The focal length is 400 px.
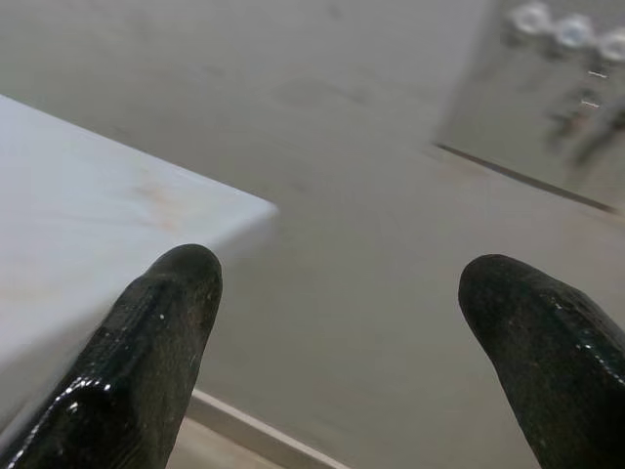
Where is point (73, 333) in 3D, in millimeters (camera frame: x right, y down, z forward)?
(-144, 59, 233)

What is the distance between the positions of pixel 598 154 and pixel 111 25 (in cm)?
94.0

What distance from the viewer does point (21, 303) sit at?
23.2 centimetres

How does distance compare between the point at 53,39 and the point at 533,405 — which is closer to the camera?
the point at 533,405

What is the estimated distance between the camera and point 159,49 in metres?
0.815

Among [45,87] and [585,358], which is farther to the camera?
[45,87]

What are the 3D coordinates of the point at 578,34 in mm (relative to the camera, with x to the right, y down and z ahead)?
(371, -282, 560)

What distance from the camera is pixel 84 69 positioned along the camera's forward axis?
0.864m

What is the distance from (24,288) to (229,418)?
85.6 cm

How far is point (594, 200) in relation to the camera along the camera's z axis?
62.5 centimetres

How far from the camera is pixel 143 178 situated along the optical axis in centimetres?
49.7

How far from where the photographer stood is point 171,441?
75 mm

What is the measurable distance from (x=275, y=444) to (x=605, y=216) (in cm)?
84.8

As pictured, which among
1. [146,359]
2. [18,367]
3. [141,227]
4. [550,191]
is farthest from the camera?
[550,191]

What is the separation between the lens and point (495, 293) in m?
0.088

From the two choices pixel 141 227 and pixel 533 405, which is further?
pixel 141 227

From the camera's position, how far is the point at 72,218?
343 mm

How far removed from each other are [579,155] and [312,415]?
0.757 m

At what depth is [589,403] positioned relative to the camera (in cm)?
6.1

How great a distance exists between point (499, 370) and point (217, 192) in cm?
48.9

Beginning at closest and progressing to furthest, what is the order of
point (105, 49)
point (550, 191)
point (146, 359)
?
point (146, 359)
point (550, 191)
point (105, 49)

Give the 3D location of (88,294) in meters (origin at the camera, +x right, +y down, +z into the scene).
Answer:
(-0.150, 0.040, 0.259)

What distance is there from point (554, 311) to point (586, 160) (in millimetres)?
668
